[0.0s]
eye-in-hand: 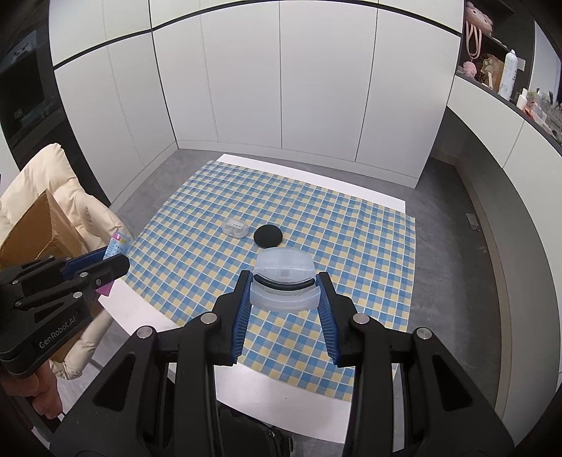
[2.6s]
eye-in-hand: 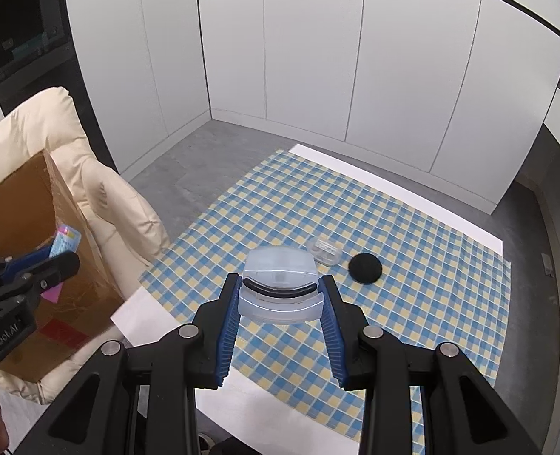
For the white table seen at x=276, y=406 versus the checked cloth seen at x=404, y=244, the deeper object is the checked cloth.
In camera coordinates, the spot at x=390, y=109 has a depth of 1035 mm.
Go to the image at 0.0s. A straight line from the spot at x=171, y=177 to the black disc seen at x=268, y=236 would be 1208 mm long.
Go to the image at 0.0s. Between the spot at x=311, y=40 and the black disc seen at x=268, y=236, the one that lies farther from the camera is the spot at x=311, y=40.
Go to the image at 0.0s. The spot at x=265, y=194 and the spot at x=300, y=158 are 930 mm apart.
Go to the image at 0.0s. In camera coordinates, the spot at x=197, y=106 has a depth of 1251 mm.
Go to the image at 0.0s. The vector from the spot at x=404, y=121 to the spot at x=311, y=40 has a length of 644 mm.
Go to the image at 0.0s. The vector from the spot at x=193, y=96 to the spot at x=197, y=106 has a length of 80 mm.
